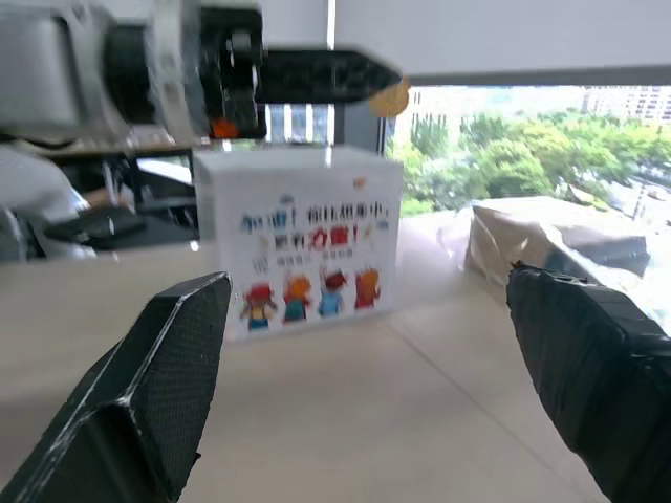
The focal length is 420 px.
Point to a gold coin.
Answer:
(388,100)

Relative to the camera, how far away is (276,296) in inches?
13.29

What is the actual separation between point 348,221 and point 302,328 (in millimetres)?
103

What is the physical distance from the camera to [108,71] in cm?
19.1

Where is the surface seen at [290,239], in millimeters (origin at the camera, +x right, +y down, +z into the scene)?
(-31, -9, 322)

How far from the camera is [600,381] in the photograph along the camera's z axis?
0.068 meters

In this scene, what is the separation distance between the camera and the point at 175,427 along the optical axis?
0.227 feet

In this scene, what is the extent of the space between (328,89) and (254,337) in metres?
0.220

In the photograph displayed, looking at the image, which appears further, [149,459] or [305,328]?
[305,328]

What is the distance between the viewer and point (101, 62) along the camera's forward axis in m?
0.189

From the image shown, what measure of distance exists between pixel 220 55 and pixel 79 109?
0.235 ft

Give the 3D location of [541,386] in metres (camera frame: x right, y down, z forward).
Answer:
(0.044, 0.028, 0.085)

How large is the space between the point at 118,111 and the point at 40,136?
0.038 metres

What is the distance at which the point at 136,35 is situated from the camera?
190 millimetres

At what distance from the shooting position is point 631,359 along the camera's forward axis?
0.062 meters

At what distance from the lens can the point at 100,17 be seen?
18.9cm

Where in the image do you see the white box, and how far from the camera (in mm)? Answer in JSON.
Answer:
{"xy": [302, 236], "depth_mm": 324}

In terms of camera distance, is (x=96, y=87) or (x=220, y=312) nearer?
(x=220, y=312)

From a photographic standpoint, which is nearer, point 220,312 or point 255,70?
point 220,312
